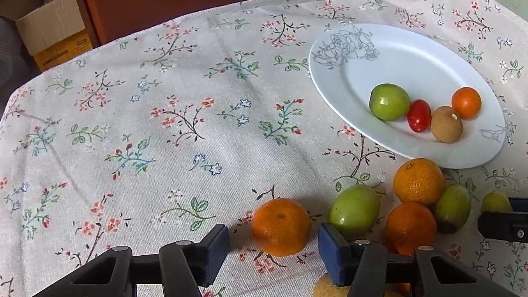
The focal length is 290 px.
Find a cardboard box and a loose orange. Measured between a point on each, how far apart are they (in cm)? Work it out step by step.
Cardboard box: pixel (55, 29), depth ≈ 31.5 cm
Loose orange: pixel (281, 225), depth ≈ 14.7 cm
Gap in the image plane ≈ 41.1 cm
Depth gap = 31.5 − 14.7 = 16.8 cm
Distance = √(gap in the image plane² + depth gap²) = √(41.1² + 16.8²) = 44.4 cm
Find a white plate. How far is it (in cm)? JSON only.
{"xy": [423, 62], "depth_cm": 27.8}
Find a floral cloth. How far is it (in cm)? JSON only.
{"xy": [158, 131], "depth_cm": 21.1}
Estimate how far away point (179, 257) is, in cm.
9.2
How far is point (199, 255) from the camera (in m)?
0.105
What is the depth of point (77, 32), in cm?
34.8
